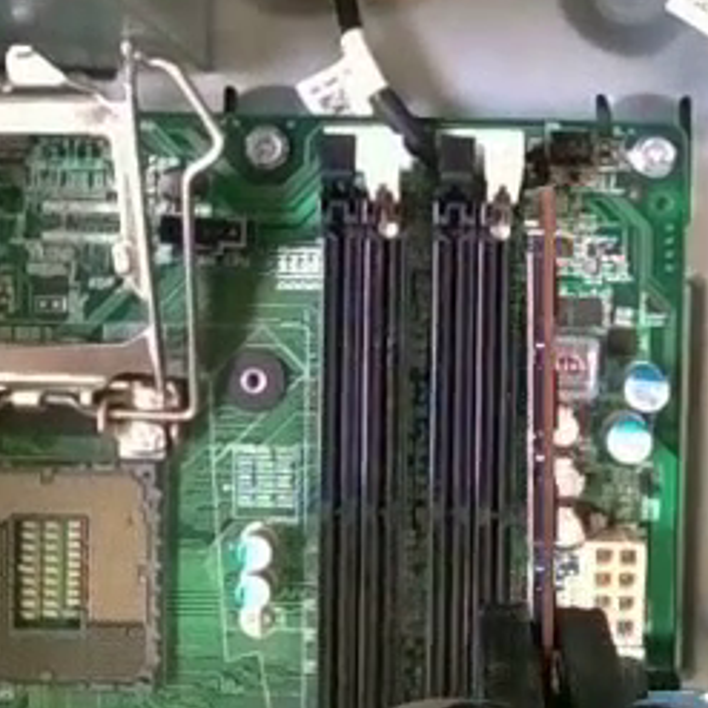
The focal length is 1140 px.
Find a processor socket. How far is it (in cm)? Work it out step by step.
Location: (50, 580)
Edge pixels: (51, 468), (51, 680)
Apparent span = 680 - 468 = 212 px
Real span ≈ 4.0 cm
Depth = focal length * real span / apparent span = 1140 * 4.0 / 212 = 21.5 cm
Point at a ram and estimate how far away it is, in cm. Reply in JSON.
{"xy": [543, 422], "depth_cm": 20.4}
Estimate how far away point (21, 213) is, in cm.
21.0
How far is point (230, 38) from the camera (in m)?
0.22
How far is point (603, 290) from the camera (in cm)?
21.2
